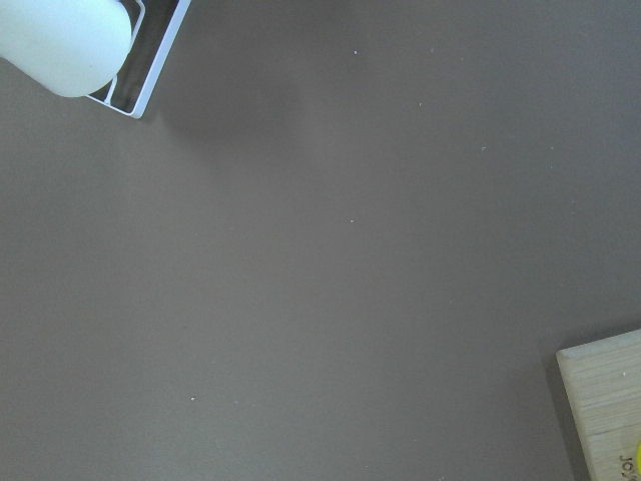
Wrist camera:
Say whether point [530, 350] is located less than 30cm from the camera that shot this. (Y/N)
N
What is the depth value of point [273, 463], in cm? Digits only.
38.9
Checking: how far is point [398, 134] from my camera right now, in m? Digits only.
0.369
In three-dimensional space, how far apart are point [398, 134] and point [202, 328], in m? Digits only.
0.225
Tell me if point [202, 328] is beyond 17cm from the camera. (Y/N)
Y
